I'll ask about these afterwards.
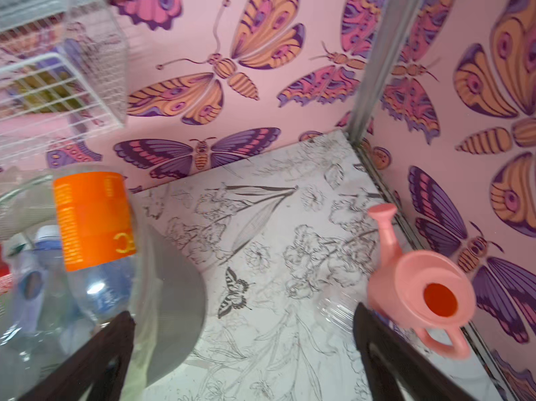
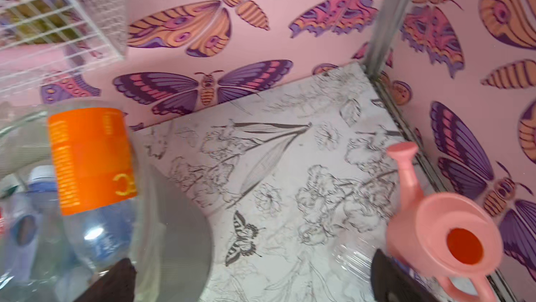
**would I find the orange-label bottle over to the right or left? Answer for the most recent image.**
left

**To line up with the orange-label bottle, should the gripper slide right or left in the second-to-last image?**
left

